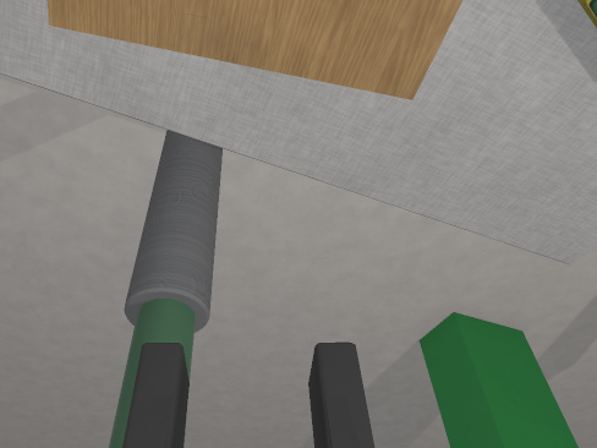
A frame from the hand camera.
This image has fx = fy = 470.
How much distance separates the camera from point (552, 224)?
45.8 centimeters

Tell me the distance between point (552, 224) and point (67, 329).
163.2 centimeters

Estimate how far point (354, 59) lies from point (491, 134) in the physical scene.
13.1 centimeters

